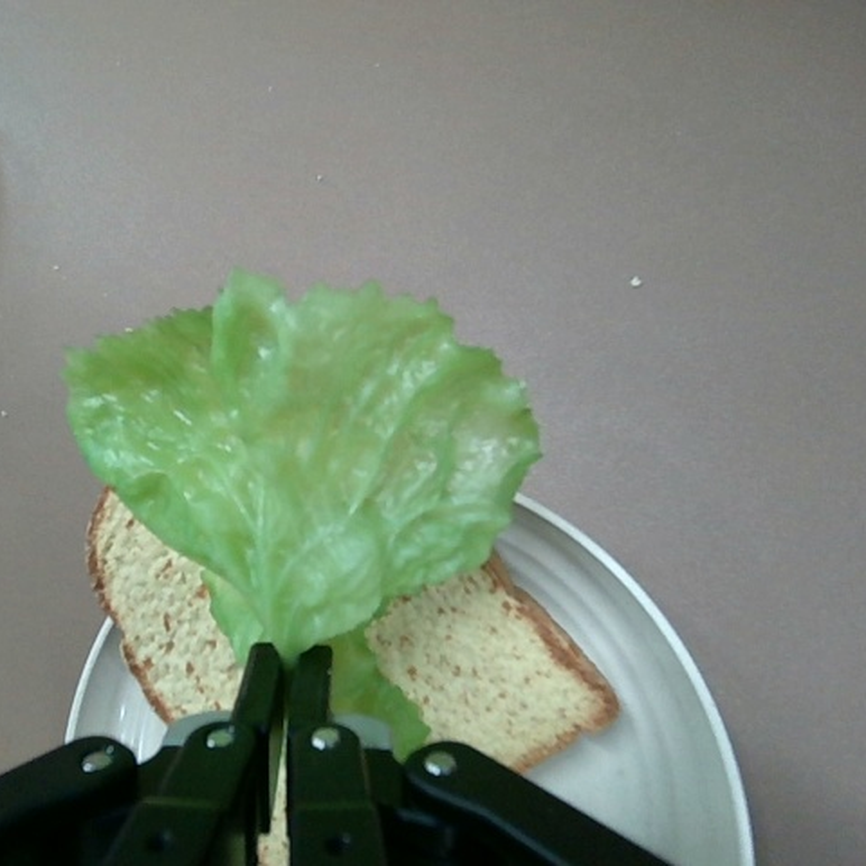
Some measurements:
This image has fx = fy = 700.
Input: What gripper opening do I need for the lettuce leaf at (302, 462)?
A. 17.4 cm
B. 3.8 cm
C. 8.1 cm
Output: C
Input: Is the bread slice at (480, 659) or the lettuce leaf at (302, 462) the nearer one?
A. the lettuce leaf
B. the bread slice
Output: A
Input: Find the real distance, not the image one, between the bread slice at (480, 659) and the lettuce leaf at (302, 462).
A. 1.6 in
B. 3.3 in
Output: B
